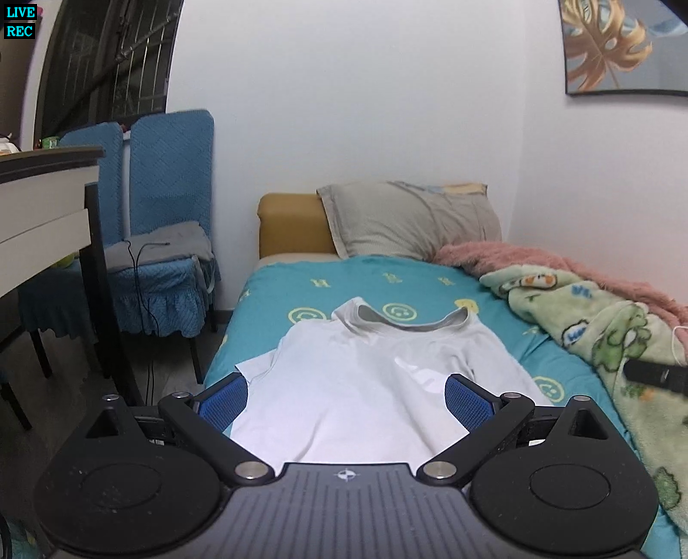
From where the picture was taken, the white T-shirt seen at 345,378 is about 44.5 cm away.
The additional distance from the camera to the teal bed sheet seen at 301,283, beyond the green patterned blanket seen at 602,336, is 28.3 cm.
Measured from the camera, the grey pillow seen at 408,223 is 102.1 cm away.
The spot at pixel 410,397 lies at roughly 38.8 cm from the camera.
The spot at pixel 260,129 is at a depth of 104.2 cm.
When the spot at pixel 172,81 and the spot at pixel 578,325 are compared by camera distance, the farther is the spot at pixel 172,81.
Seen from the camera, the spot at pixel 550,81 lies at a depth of 89.3 cm.
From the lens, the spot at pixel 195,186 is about 105.5 cm away.
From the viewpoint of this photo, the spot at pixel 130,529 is 3.5 cm away.
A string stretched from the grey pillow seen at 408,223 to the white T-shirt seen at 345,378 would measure 71.0 cm.
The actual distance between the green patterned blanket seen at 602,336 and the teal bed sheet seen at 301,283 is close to 71.4 cm.
